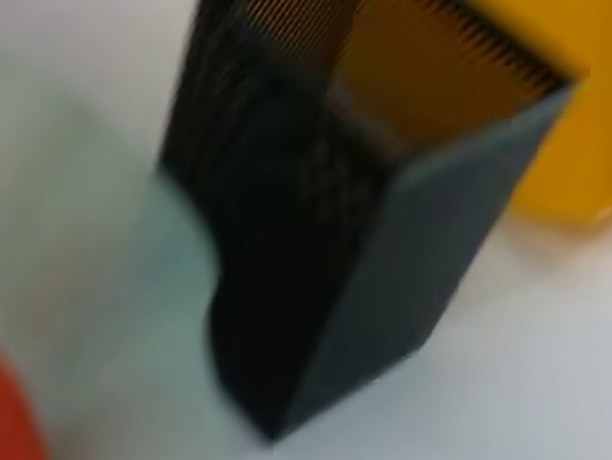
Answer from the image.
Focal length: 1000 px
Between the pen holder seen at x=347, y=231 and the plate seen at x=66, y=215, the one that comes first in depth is the pen holder.
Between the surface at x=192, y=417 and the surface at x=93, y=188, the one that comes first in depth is the surface at x=192, y=417.
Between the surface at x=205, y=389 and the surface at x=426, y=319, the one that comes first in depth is the surface at x=205, y=389.
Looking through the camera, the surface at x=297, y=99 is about 23.2 centimeters away.
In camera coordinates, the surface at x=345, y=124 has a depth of 22.5 centimeters.
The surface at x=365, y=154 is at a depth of 22.4 centimeters.
